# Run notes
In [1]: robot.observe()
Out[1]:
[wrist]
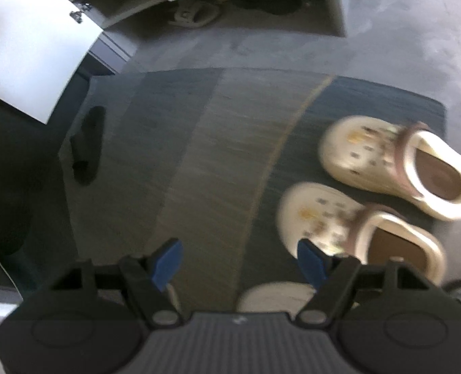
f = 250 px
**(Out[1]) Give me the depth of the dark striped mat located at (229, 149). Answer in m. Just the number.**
0.478

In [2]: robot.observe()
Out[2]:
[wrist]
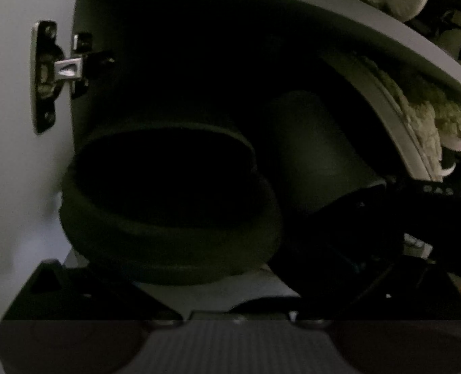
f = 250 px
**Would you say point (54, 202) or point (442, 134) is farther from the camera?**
point (442, 134)

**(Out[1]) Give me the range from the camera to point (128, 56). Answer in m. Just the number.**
0.806

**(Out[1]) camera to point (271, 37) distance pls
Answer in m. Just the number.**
0.533

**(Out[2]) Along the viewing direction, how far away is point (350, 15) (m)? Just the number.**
0.122

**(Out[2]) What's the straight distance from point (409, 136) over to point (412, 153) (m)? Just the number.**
0.016

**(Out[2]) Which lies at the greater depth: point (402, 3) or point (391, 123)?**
point (391, 123)

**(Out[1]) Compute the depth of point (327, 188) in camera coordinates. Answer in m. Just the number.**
0.326

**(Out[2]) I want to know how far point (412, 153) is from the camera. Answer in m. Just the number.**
0.191

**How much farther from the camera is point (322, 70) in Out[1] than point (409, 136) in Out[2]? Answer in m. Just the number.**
0.258

